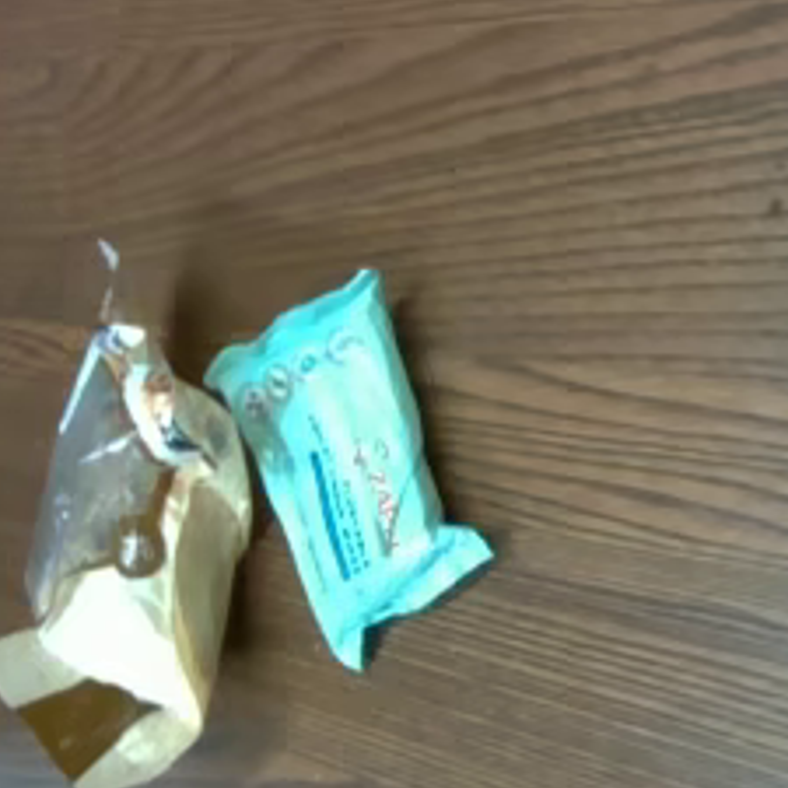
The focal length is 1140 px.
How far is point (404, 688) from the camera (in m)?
0.428
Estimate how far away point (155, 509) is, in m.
0.398
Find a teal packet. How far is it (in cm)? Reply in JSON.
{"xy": [313, 386], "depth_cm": 40.8}
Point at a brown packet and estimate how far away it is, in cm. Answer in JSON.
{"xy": [103, 674], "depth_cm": 41.9}
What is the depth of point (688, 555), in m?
0.370
